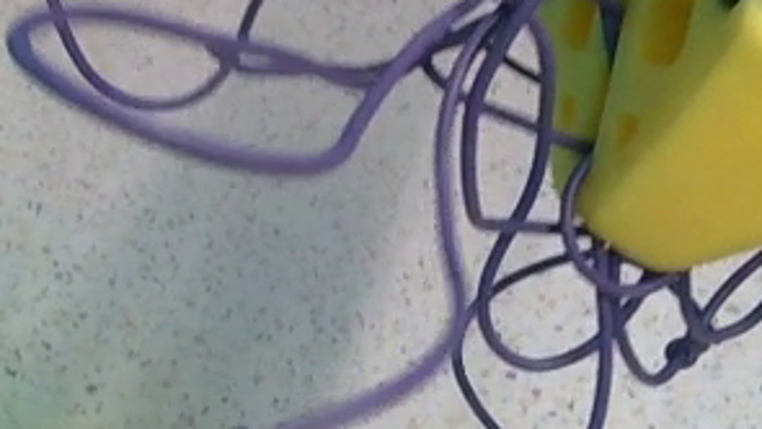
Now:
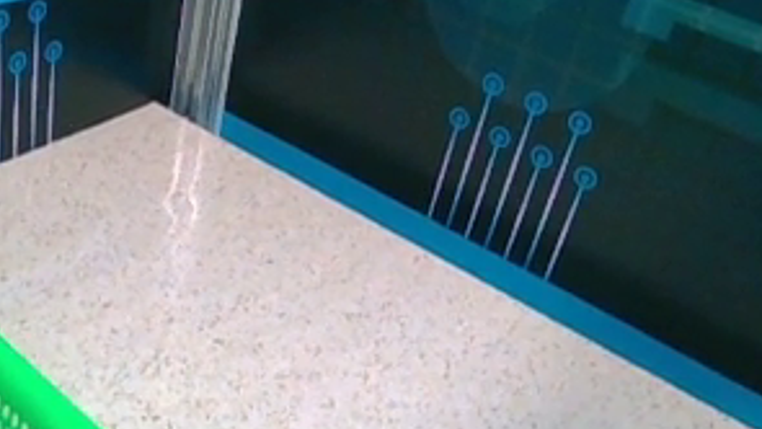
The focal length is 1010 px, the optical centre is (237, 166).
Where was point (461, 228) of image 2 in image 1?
out of view
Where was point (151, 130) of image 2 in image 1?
out of view
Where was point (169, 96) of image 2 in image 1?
out of view
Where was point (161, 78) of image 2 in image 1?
out of view
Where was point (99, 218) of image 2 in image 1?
out of view
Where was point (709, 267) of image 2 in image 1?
out of view
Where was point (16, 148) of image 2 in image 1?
out of view
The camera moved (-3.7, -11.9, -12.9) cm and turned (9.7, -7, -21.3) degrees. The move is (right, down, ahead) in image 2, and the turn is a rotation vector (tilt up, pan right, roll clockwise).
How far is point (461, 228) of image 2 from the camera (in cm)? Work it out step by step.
Same point in image 1: out of view, so can't triangulate
Depth by eye ~ 84.1 cm
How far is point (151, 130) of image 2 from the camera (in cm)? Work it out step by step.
Same point in image 1: out of view, so can't triangulate
Depth by eye ~ 90.0 cm
